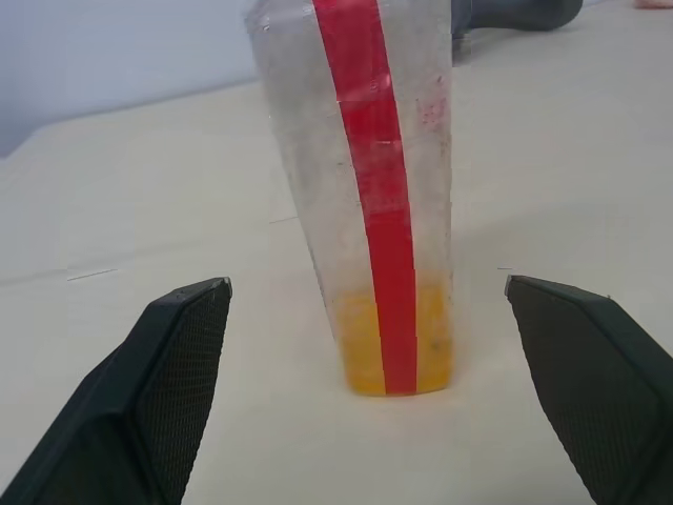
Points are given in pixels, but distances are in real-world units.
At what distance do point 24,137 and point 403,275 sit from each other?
1.973 ft

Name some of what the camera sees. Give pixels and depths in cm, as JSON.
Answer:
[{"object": "little orange drink", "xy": [399, 350], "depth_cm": 14.3}]

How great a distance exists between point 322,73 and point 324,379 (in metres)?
0.111

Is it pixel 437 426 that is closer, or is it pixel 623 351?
pixel 623 351

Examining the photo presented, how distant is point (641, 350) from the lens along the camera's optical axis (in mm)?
64

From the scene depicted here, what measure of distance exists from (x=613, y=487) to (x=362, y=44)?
9.8 centimetres

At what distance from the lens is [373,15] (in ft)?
0.297

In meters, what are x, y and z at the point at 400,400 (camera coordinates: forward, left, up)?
(0.149, -0.023, -0.053)

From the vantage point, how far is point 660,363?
6.2 centimetres

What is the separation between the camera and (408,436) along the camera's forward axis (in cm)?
13.8

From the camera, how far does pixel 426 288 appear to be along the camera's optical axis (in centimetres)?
13.2

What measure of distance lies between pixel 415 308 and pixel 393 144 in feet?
0.181

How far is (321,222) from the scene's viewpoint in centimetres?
12.2

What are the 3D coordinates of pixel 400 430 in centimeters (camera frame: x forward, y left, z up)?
(14.0, -2.2, -6.0)

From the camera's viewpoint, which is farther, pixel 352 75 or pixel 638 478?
pixel 352 75

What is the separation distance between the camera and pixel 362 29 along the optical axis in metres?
0.092

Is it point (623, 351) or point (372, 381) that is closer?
point (623, 351)

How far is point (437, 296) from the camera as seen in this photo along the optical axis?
5.37 inches
